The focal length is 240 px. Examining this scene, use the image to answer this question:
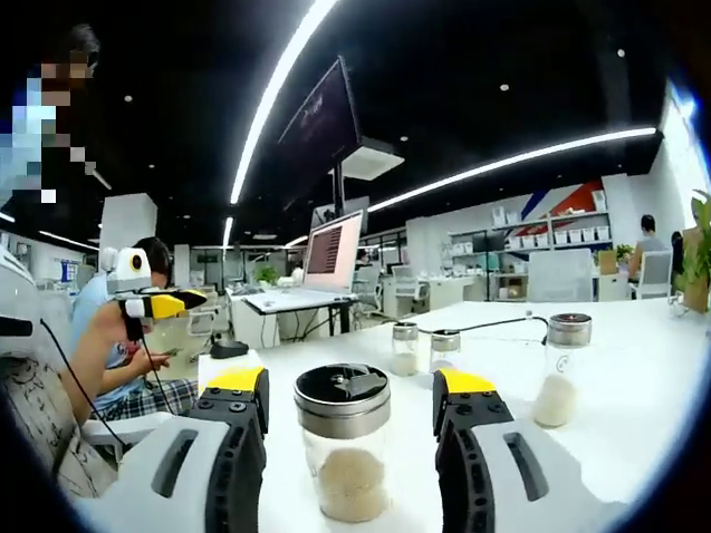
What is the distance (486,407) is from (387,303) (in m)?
4.08

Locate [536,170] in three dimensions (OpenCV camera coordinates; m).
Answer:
(3.645, -1.928, 3.403)

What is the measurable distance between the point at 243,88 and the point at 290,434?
2835 millimetres

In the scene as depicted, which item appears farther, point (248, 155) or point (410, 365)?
point (248, 155)

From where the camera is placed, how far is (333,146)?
1.999 ft

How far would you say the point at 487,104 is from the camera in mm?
2068

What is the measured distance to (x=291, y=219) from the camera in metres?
5.09

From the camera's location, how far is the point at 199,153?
2.74m

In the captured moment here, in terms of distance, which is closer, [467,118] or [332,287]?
[332,287]

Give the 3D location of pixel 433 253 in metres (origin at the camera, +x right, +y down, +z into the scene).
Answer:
(1.828, -0.299, 5.311)

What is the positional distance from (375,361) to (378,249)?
5.08m

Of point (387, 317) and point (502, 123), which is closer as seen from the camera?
point (502, 123)

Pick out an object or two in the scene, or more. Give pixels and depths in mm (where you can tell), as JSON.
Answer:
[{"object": "white table", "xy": [634, 428]}, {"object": "glass seasoning bottle", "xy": [347, 445]}, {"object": "mouse", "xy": [229, 349], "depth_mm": 469}]

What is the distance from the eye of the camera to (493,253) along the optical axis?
11.593 ft

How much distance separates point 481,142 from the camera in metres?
2.92

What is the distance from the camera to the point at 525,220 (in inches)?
162.66

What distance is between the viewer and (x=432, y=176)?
4149 millimetres

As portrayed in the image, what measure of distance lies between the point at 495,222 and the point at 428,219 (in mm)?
1635
